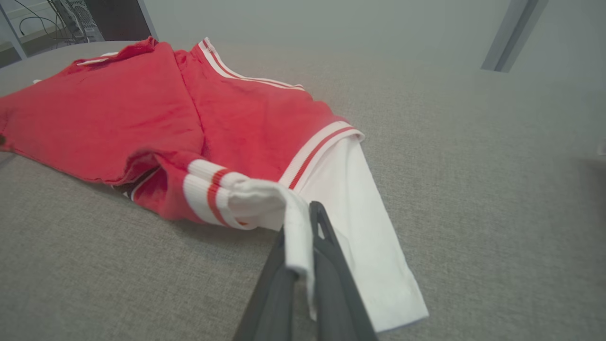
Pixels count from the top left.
[INFO] true distance point column 349, row 43 to point column 77, row 184 (centimeters): 64.6
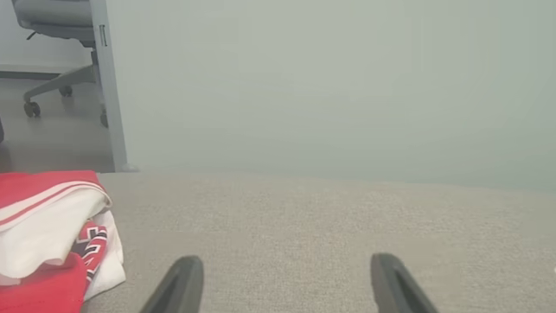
[INFO] true distance point column 554, row 90 to point column 76, row 303 (centimeters): 85.9
